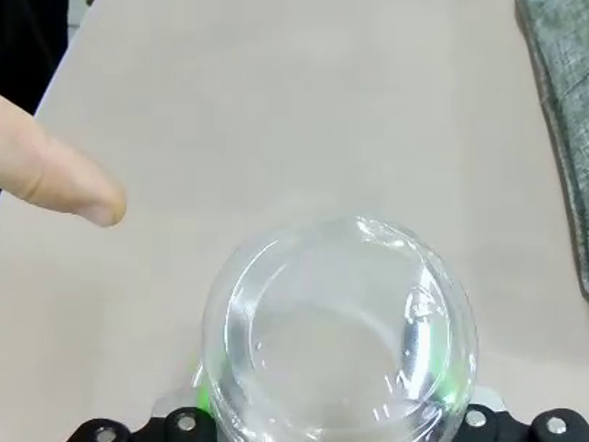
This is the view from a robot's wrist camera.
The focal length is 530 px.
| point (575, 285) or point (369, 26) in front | Point (575, 285) |
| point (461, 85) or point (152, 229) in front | Point (152, 229) |
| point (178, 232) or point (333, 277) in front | Point (333, 277) |
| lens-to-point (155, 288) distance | 8 inches |
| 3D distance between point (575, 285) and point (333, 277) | 8 inches |
